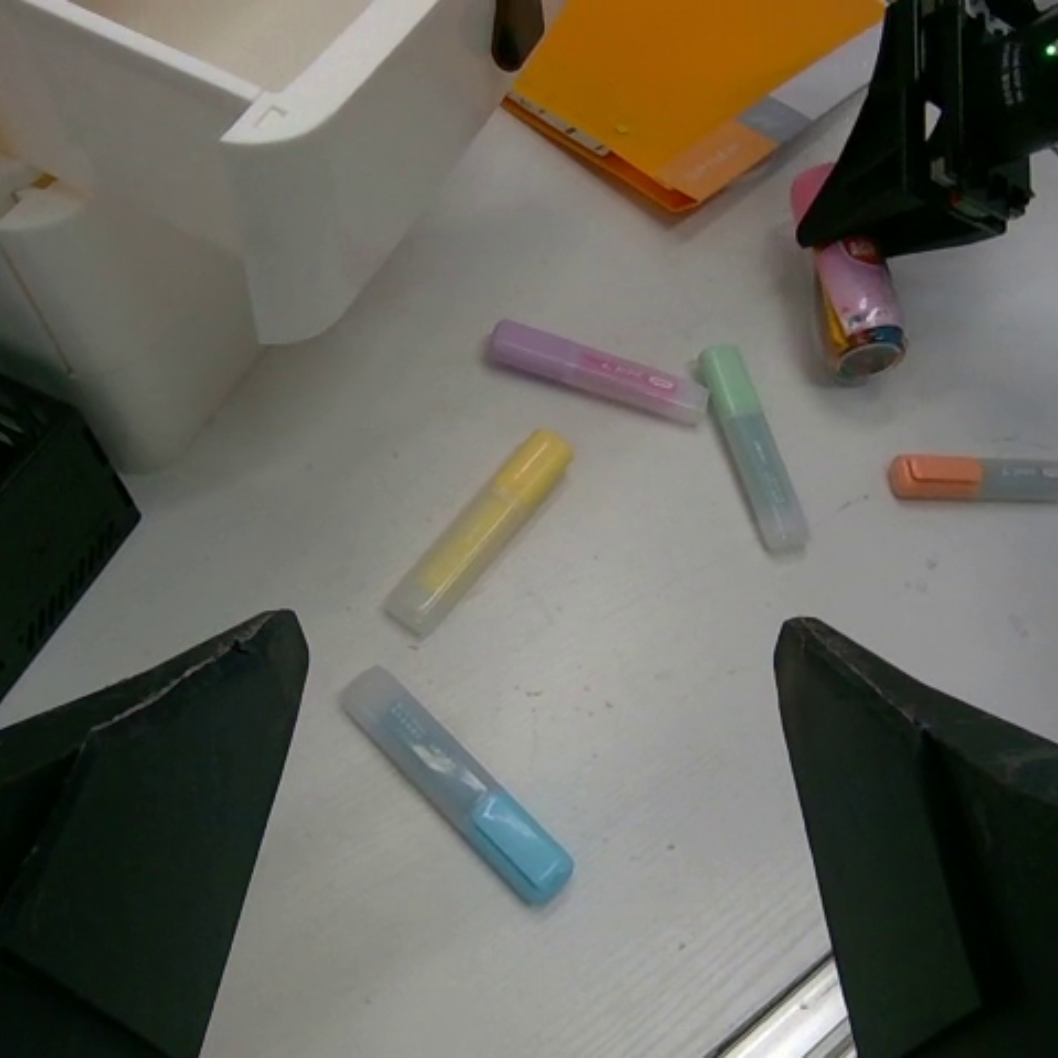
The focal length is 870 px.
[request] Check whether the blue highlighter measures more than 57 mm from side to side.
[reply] no
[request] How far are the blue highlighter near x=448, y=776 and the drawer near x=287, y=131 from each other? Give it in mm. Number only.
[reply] 243
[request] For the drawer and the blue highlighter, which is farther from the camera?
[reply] blue highlighter
